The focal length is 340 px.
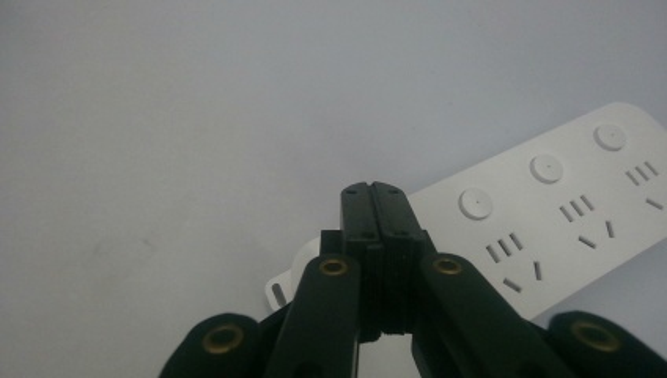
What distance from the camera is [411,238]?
74 mm

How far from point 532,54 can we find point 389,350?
0.221 m

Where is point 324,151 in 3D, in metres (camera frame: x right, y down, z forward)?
(-0.005, -0.021, 0.193)

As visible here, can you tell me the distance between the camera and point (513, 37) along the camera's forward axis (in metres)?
0.236

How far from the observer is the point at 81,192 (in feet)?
0.583

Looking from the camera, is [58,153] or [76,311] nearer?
[76,311]

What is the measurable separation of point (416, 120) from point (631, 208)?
11.1 centimetres

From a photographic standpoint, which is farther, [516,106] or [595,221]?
[516,106]

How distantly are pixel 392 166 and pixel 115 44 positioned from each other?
0.634ft

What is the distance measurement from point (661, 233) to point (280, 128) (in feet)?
0.622

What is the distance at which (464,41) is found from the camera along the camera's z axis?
0.762 ft

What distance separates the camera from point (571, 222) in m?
0.149

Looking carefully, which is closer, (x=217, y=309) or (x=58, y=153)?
(x=217, y=309)

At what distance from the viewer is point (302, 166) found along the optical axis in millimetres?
189

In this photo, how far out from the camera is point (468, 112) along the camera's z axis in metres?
0.209

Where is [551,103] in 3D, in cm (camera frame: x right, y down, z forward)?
(13.8, -5.4, 21.4)

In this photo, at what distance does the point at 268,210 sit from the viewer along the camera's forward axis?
178 mm

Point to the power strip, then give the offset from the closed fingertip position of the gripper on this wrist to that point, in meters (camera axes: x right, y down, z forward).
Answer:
(567, 202), offset (0.097, 0.000, 0.041)
